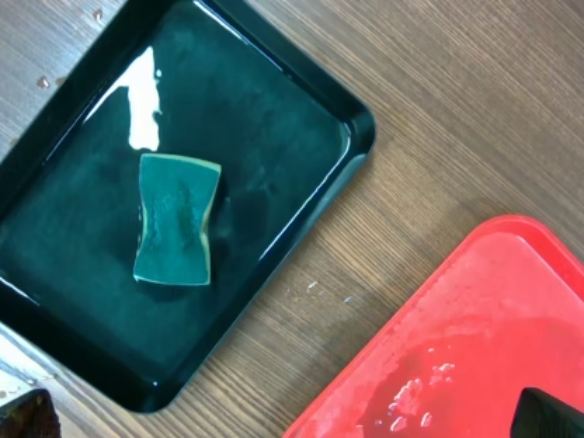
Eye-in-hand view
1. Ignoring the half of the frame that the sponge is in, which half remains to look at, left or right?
right
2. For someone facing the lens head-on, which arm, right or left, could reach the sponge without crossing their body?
right
